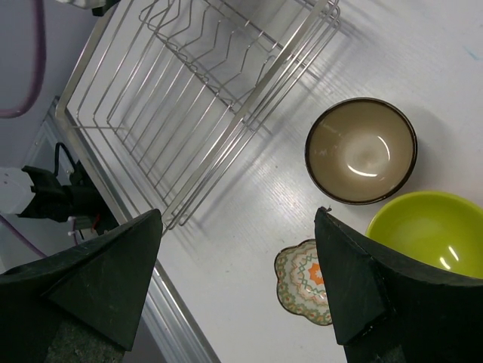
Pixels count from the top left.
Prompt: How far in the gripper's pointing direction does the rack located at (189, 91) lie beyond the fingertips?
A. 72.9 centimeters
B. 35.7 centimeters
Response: B

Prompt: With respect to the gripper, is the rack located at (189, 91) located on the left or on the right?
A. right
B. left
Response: B

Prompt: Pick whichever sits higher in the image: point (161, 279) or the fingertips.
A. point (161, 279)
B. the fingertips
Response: B

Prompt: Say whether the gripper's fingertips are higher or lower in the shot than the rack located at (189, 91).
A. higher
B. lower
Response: B

